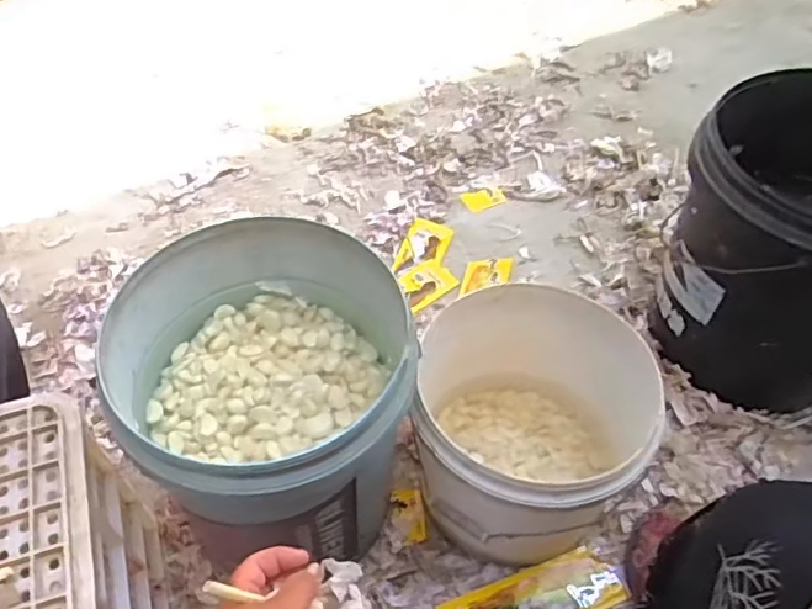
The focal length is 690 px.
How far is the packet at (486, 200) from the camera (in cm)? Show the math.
Edge pixels: (462, 204), (504, 195)
True size ≈ 8.2 cm
Apparent size = sqrt((504 - 462)^2 + (204 - 195)^2) = 43 px
Depth = focal length * true size / apparent size = 690 * 8.2 / 43 = 131.6 cm
